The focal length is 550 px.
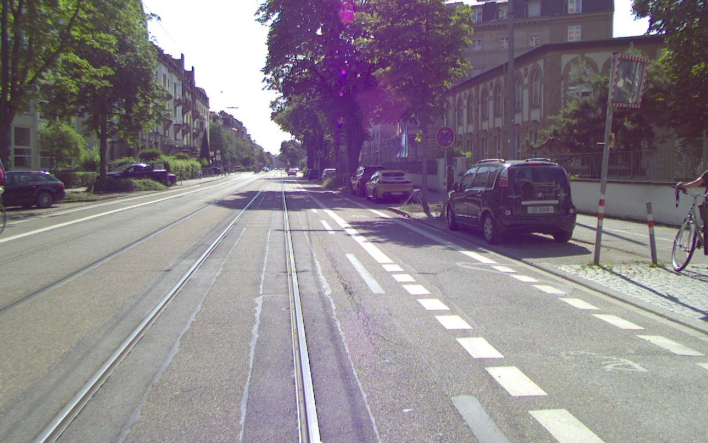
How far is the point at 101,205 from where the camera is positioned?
22.6 metres

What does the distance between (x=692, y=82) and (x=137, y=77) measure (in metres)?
29.9

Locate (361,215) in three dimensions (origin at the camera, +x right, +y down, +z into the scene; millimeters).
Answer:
(209, -180, 17258)

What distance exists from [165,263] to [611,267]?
6740 mm

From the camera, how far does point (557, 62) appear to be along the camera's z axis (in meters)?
30.0

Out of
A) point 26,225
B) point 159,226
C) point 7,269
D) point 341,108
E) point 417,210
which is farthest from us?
point 341,108

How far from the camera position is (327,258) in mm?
8884

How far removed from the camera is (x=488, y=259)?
30.1ft

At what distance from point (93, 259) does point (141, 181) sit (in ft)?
100

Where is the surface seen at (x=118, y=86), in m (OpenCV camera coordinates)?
(-14.65, -8.02, 32.76)

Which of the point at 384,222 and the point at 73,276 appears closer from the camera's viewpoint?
the point at 73,276

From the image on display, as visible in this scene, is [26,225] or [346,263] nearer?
[346,263]

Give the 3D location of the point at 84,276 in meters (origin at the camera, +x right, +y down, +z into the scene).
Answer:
(-3.70, 0.72, 7.41)

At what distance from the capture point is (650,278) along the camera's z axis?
7624 millimetres

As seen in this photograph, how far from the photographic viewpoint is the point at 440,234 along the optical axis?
12597mm

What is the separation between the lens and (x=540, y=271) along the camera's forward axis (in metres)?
8.35

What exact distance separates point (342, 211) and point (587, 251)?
33.3ft

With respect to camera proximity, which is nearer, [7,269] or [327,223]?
[7,269]

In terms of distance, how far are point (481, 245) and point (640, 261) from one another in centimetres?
298

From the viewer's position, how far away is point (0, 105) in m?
21.7

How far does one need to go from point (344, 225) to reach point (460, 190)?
9.99 feet

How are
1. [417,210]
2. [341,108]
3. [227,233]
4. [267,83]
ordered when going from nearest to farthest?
[227,233] → [417,210] → [341,108] → [267,83]

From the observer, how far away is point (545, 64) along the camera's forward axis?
30.8 metres
